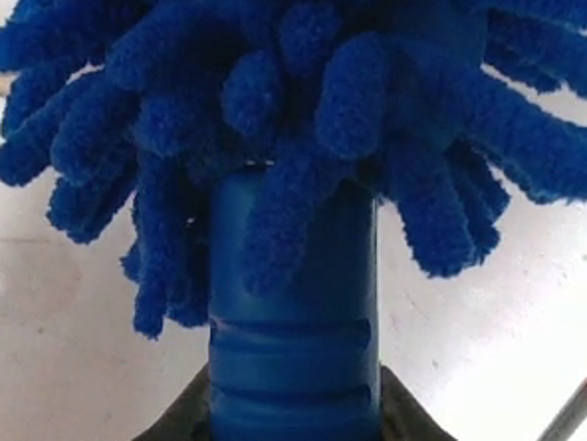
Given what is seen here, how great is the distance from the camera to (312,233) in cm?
10.5

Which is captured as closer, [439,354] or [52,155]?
[52,155]

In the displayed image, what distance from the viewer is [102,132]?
3.89 inches

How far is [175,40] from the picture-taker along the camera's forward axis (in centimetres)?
9.5

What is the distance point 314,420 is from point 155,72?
0.05 m

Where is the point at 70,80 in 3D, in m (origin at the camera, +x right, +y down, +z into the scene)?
(-0.031, -0.019, 0.111)

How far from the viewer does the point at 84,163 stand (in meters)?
0.10

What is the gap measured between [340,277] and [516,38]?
0.04 metres

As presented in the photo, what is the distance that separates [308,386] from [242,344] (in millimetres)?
11

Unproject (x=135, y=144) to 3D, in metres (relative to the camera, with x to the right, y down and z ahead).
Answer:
(-0.021, -0.010, 0.107)

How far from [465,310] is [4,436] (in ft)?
0.56

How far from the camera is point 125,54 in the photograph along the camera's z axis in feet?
0.31

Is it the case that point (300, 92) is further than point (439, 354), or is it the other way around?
point (439, 354)

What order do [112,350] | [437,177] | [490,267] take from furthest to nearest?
[112,350] > [490,267] > [437,177]

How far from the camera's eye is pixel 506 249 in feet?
0.71

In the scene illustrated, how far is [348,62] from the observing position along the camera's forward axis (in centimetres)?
9.2

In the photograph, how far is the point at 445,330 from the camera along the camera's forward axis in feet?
0.74

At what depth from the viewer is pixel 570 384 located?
21.5 centimetres

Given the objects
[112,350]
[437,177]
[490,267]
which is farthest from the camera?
[112,350]

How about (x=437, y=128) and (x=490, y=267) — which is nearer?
(x=437, y=128)

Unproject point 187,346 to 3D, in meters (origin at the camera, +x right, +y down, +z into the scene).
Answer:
(-0.034, 0.041, 0.250)

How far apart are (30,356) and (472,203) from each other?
0.673 feet

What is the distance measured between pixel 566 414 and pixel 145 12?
16.9cm
